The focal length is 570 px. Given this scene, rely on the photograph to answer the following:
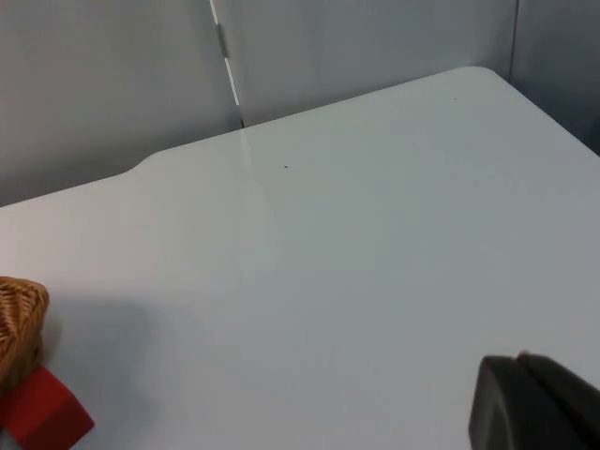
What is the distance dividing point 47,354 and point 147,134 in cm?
35.2

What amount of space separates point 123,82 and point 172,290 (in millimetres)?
307

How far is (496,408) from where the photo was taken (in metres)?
0.10

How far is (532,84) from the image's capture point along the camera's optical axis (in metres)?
0.86

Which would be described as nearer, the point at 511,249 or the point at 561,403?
the point at 561,403

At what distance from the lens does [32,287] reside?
0.52 metres

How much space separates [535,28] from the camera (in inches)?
31.56

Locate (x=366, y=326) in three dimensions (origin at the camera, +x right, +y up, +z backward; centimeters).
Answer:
(5.9, -7.5, -50.2)

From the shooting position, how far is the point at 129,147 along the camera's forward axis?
790 mm

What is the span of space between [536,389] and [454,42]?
0.78m

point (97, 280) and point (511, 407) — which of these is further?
point (97, 280)

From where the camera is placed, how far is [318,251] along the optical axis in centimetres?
58.4

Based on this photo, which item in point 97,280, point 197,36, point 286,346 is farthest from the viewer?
point 197,36

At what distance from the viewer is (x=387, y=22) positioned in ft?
2.48

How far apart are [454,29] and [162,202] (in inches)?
17.96

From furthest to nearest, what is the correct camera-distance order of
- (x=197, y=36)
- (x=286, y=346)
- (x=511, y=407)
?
(x=197, y=36), (x=286, y=346), (x=511, y=407)

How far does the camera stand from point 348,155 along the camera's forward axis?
27.69 inches

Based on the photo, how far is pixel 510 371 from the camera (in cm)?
10.9

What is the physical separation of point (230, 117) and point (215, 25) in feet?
0.42

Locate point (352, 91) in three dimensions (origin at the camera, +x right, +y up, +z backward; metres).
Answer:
(0.075, 0.213, -0.813)

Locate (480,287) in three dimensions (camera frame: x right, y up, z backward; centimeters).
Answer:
(16.2, -4.1, -51.4)

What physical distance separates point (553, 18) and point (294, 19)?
0.36 metres
